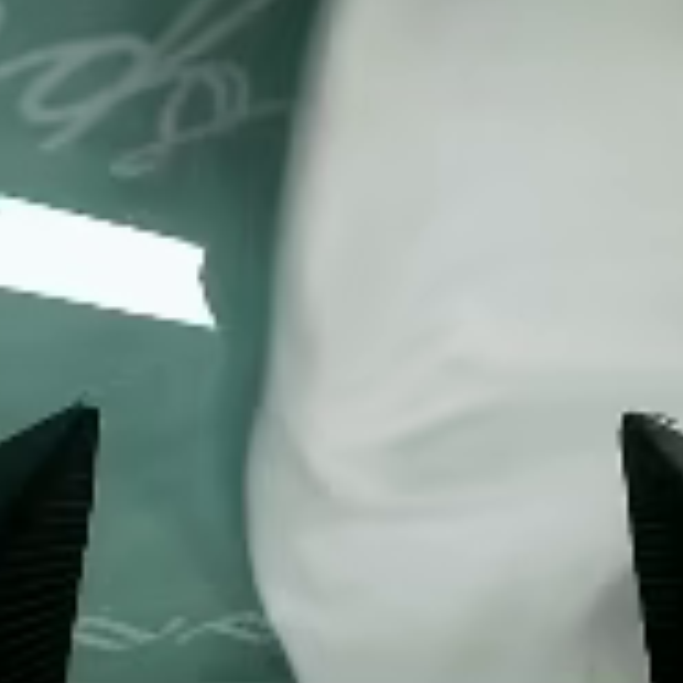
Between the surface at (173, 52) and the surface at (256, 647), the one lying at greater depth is the surface at (256, 647).
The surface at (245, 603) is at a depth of 0.27 meters.
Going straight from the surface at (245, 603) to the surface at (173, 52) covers 0.13 meters.
